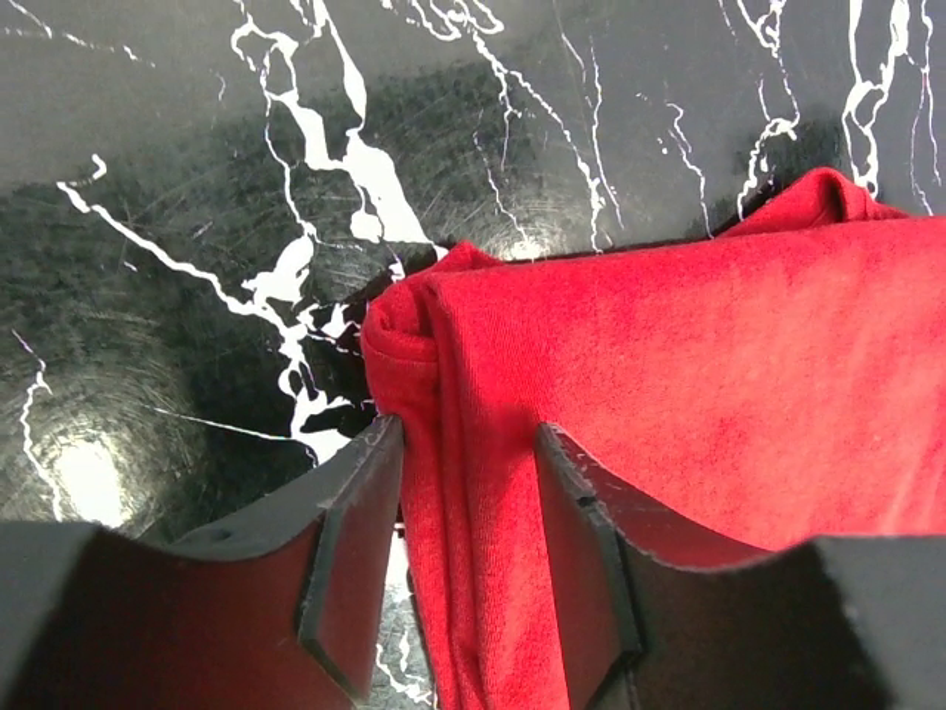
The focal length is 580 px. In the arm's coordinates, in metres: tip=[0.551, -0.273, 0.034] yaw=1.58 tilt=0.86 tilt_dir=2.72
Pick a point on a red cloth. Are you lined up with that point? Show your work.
Red cloth: pixel (754, 373)
Where the gripper would land if lowered vertically: (467, 435)
Gap right in the image ~ 0.096 m
Gap up in the image ~ 0.013 m
Image right, in the arm's axes = (cos(yaw), sin(yaw)) = (cos(1.58), sin(1.58)) = (-0.009, 1.000)
Image up, in the arm's axes = (-sin(yaw), cos(yaw)) = (-1.000, -0.009)
Move = gap right * image right + gap up * image up = 0.096 * (-0.009, 1.000) + 0.013 * (-1.000, -0.009) = (-0.014, 0.096) m
Goal = tip + move = (0.551, -0.273) + (-0.014, 0.096) = (0.537, -0.177) m
Distance to move = sqrt((-0.014)**2 + 0.096**2) = 0.097 m
Lined up (within 0.02 m)? 0.097 >= 0.02, so no
